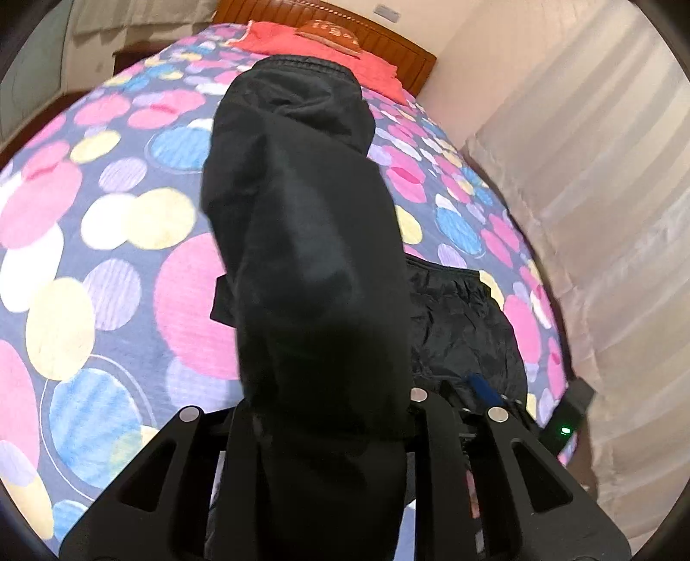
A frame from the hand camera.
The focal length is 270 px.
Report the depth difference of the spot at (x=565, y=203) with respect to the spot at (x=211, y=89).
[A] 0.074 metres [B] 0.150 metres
[B] 0.150 metres
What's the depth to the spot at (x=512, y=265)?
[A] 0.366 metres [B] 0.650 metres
[B] 0.650 metres
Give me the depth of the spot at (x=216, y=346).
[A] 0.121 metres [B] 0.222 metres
[B] 0.222 metres
